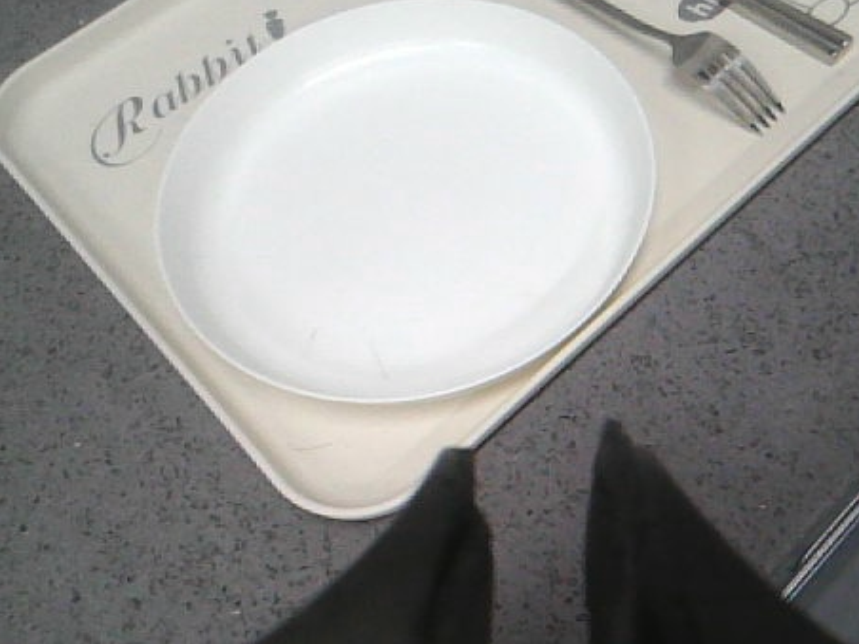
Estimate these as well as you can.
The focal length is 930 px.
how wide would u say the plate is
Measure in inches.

7 in

